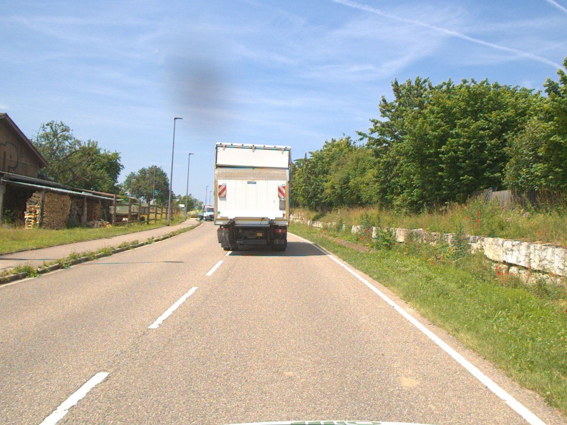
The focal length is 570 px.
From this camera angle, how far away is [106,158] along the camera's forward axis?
6665 centimetres

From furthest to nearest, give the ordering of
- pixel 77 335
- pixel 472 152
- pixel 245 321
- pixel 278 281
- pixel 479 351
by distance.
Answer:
pixel 472 152
pixel 278 281
pixel 245 321
pixel 77 335
pixel 479 351

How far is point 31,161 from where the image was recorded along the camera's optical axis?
145 ft

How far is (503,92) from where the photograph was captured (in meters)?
24.3

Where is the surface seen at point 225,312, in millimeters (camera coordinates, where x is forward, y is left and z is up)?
(8659, 863, -1435)

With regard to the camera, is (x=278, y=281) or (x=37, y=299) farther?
(x=278, y=281)

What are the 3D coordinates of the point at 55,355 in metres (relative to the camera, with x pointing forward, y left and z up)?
(6.02, 2.36, -1.41)

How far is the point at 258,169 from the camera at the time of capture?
18.9m

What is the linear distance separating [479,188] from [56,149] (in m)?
46.0

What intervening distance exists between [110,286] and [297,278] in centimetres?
411

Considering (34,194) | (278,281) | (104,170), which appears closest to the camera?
(278,281)

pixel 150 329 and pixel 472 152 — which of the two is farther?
pixel 472 152

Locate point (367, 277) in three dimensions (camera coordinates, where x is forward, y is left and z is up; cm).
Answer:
(1328, -196, -144)

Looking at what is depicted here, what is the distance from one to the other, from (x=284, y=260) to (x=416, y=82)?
56.3ft

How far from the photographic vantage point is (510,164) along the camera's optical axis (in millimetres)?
17161

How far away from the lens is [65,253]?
1691cm

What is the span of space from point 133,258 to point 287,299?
28.6ft

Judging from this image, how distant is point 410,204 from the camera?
29962 millimetres

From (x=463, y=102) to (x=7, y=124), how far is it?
1219 inches

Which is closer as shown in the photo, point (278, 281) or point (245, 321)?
point (245, 321)

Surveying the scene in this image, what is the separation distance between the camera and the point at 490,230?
589 inches

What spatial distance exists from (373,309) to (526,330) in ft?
8.40

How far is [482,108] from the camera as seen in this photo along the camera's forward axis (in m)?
21.9
